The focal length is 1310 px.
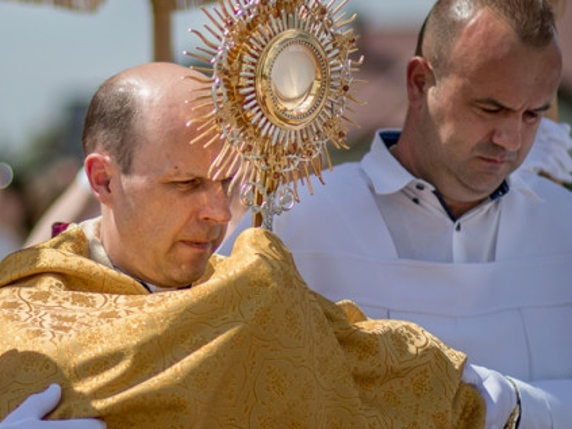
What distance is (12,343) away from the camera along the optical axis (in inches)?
94.7

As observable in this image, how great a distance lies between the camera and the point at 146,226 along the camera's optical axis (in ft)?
8.79

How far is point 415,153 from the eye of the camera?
10.6 feet

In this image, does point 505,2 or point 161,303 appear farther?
point 505,2

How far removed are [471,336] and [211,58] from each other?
36.0 inches

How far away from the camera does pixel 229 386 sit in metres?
2.36

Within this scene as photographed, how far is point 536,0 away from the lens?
313cm

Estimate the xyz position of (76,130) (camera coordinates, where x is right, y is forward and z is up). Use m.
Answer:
(-1.81, 11.27, 0.72)

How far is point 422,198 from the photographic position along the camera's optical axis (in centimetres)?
315

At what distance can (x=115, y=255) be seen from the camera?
2.74 metres

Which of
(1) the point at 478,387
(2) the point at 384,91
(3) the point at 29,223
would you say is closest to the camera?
(1) the point at 478,387

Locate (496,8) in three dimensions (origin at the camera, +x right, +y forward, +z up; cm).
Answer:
(50, 310, 48)

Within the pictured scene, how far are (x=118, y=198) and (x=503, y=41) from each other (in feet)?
3.27

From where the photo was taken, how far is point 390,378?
2581 millimetres

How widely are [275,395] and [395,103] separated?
20.7m

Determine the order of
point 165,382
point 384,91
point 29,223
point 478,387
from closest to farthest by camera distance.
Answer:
point 165,382 < point 478,387 < point 29,223 < point 384,91

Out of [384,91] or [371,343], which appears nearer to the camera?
[371,343]

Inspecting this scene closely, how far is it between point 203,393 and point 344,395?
0.98ft

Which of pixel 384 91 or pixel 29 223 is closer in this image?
pixel 29 223

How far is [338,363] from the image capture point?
2.48 metres

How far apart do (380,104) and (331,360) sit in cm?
2264

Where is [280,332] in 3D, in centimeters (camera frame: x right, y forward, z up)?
(-1, 240, -22)

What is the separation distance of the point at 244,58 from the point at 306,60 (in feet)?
0.45
